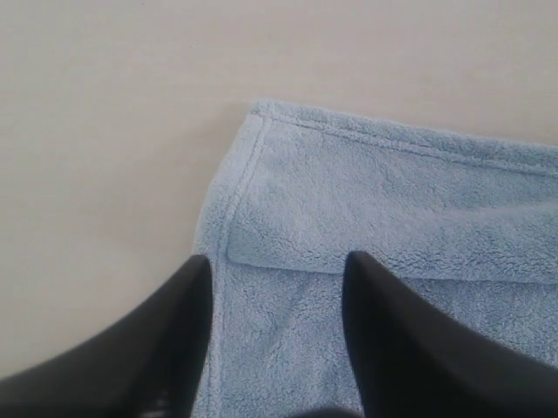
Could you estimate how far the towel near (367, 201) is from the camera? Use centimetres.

29.8 cm

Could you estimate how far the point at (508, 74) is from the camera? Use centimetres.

32.7 cm

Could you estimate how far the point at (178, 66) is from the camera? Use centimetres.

37.8 cm

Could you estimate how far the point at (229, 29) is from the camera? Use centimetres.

38.9 cm

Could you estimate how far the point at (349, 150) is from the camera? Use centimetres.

31.8 cm

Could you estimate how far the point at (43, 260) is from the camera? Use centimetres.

31.4 cm

